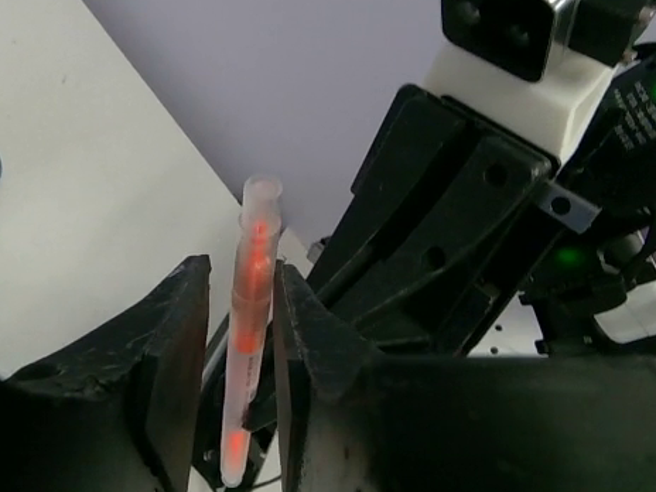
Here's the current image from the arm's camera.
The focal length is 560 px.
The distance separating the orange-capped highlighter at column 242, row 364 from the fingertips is 1.4 in.
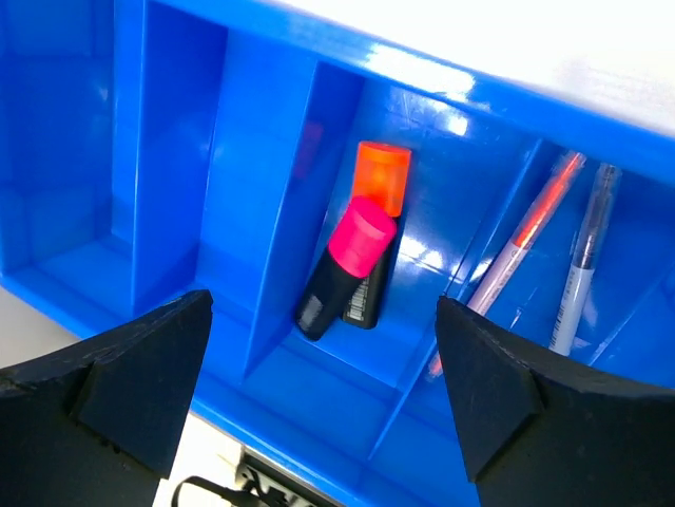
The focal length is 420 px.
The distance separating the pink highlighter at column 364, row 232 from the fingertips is 2.4 in.
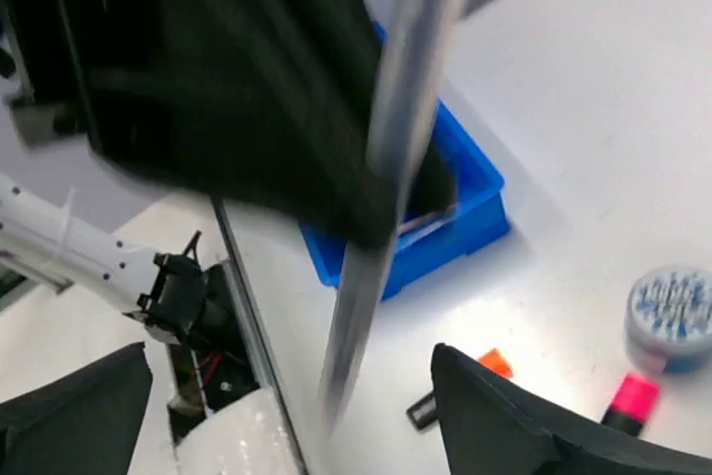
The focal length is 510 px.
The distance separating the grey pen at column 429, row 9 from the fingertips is 3.9 in.
